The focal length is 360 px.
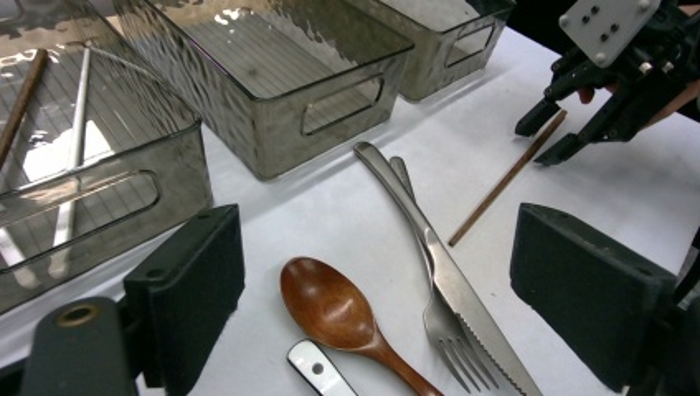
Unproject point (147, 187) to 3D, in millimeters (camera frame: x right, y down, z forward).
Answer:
(-143, -8, 253)

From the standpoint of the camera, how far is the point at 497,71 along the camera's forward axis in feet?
1.45

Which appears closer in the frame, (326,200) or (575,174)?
(326,200)

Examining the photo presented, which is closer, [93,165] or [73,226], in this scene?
[93,165]

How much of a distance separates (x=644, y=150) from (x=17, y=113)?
58.4cm

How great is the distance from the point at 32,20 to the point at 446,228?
403mm

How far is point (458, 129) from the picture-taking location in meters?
0.36

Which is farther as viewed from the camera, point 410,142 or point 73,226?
point 410,142

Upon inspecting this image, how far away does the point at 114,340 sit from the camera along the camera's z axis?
0.05m

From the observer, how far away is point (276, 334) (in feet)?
0.68

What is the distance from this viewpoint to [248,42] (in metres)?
0.39

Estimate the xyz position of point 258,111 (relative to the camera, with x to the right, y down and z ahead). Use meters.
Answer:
(-0.057, -0.054, 0.223)

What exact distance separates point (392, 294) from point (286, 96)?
14.4cm

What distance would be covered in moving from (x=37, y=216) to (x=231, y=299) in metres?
0.22

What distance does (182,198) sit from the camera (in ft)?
0.74

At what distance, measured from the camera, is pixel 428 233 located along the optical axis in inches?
9.96

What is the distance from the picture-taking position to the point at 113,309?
61 mm

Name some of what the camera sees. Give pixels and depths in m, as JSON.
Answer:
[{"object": "wooden spoon", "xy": [334, 311], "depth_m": 0.204}, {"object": "knife", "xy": [431, 245], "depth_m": 0.248}]
